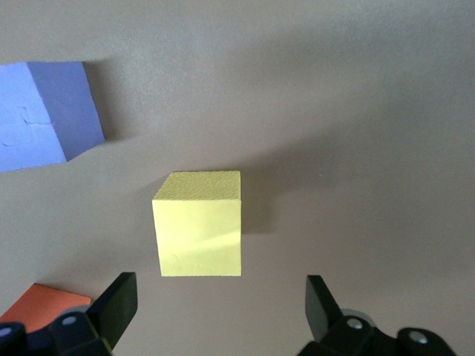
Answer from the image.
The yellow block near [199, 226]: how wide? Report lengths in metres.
0.06 metres
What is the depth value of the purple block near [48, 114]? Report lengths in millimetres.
173 millimetres
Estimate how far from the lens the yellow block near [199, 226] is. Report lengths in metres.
0.20 metres
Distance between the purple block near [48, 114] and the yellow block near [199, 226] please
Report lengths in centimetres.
12 centimetres
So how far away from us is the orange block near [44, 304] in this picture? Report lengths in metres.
0.28 metres
